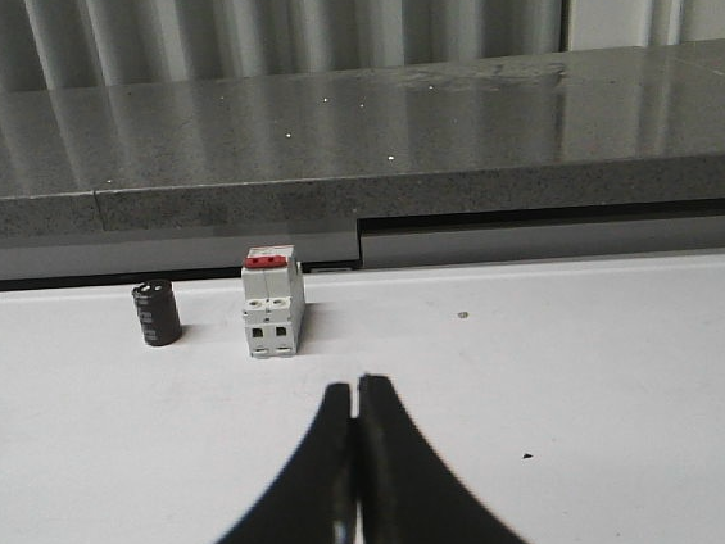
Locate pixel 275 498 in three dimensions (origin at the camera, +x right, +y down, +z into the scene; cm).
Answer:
(-1.0, 2.7, 7.7)

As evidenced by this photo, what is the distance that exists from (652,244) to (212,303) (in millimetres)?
402

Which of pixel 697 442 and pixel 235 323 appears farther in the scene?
pixel 235 323

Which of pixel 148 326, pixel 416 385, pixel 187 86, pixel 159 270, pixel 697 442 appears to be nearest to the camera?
pixel 697 442

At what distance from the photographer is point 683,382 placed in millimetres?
418

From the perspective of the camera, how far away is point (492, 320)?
504mm

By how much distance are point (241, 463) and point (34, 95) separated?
932 mm

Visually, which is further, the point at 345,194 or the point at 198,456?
the point at 345,194

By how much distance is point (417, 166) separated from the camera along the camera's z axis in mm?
557

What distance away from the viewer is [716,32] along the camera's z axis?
3.473ft

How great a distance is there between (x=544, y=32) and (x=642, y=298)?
653 millimetres

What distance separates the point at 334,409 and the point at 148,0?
112.3cm

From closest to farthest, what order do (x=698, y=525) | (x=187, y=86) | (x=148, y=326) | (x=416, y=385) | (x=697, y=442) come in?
(x=698, y=525) < (x=697, y=442) < (x=416, y=385) < (x=148, y=326) < (x=187, y=86)

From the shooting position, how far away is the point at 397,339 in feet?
1.601

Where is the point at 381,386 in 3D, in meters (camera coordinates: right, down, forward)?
(0.003, 0.020, 0.111)

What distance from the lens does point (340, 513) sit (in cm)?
7.3

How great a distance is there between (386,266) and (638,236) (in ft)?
0.751

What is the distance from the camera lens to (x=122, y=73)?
109.8cm

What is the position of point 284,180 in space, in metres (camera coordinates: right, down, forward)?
(-0.068, -0.080, 0.549)

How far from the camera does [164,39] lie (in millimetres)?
1072

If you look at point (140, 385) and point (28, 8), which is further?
point (28, 8)

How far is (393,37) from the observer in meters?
1.046

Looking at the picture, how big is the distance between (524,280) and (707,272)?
0.496 feet
